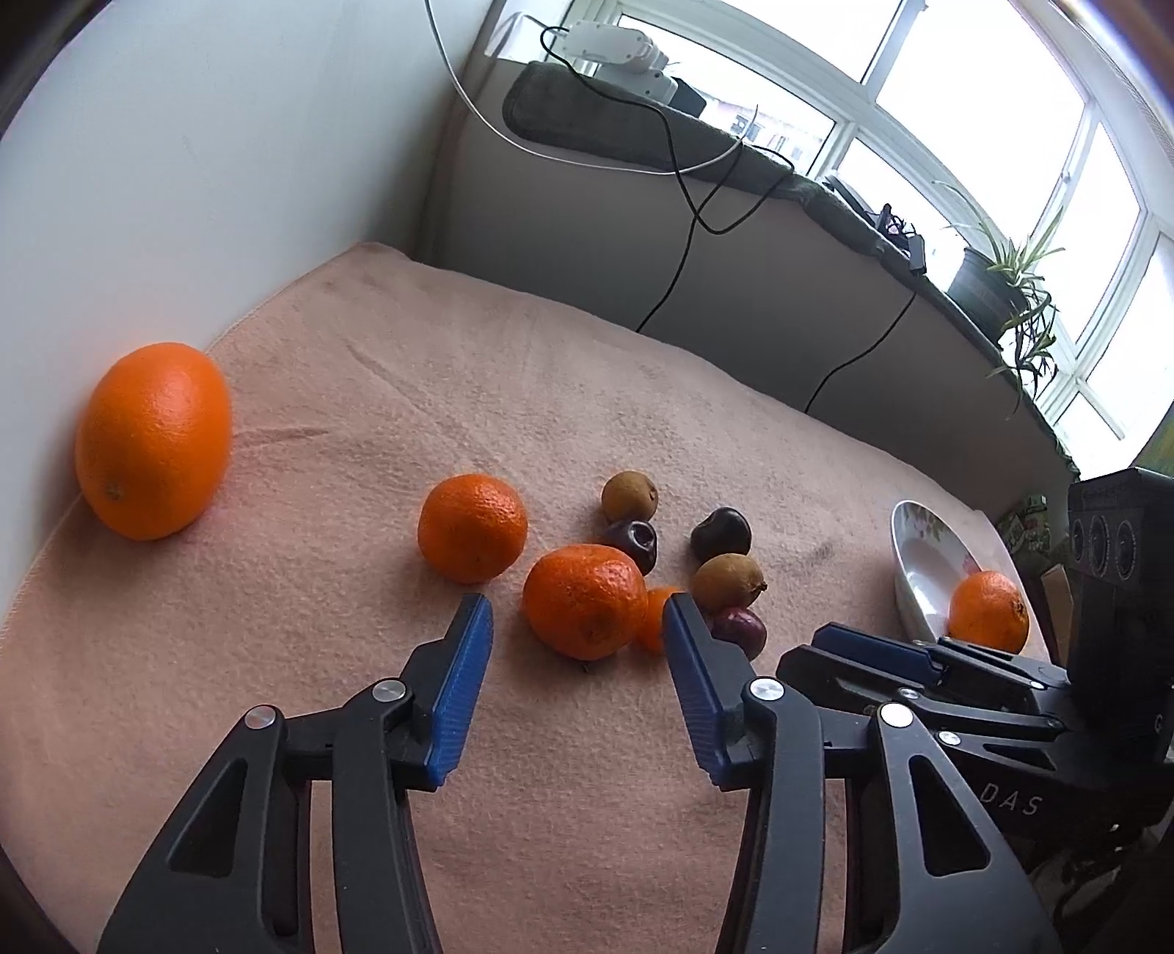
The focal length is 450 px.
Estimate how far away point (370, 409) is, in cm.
18.7
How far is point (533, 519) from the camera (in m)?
0.181
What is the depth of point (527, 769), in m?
0.114
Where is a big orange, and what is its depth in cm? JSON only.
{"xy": [585, 597], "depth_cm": 13.1}
